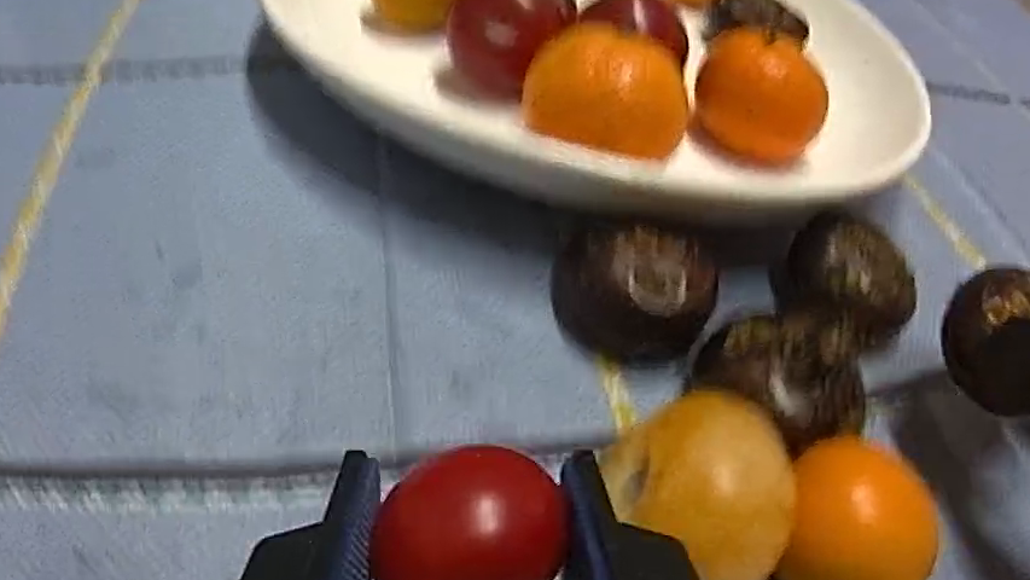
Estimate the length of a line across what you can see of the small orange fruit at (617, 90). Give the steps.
Real size ≈ 4.4 cm
Opposite edges: (530, 68), (688, 108)
Size in pixels = √((688 - 530)² + (108 - 68)²) = 163 px
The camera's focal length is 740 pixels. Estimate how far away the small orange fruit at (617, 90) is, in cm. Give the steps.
Depth = focal length · real size / size in pixels = 740 · 4.4 / 163 = 20.0 cm
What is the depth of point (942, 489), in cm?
16.1
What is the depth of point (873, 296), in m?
0.181
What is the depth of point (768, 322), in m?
0.162
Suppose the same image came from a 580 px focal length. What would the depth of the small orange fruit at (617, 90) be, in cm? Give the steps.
Depth = focal length · real size / size in pixels = 580 · 4.4 / 163 = 15.7 cm
